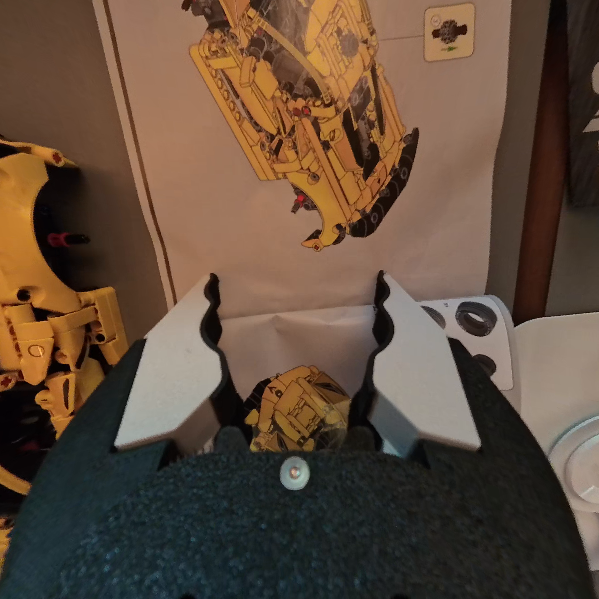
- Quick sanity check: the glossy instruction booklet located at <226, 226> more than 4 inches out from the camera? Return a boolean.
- true
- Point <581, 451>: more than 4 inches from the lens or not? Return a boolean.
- true
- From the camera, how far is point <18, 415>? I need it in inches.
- ~5.2 inches
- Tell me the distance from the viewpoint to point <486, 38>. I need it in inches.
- ~4.7 inches
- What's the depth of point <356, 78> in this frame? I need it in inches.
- ~4.9 inches
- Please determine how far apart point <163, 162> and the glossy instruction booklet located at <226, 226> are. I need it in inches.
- ~1.8 inches
